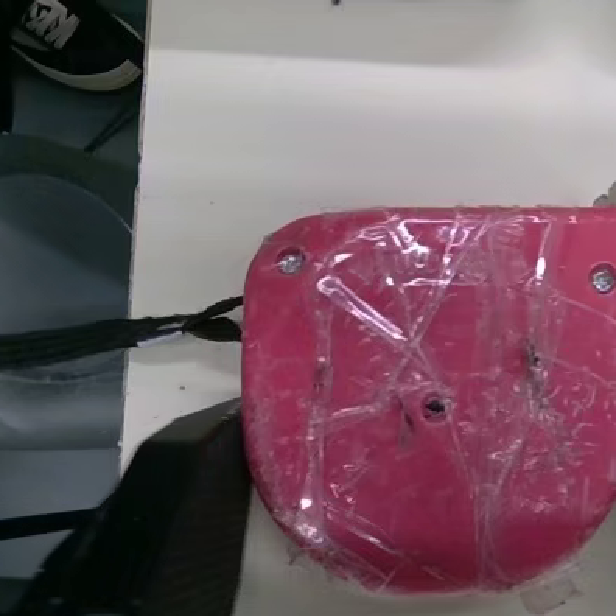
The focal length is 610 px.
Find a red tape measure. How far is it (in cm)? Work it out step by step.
Location: (436, 389)
Endpoints: (435, 208), (441, 591)
Size in pixels = √((441 − 435)² + (591 − 208)²) = 383 px
True size ≈ 5.3 cm
Depth = focal length × true size / size in pixels = 610 × 5.3 / 383 = 8.4 cm
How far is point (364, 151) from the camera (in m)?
0.100
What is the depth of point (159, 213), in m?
0.098
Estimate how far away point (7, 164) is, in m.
0.189
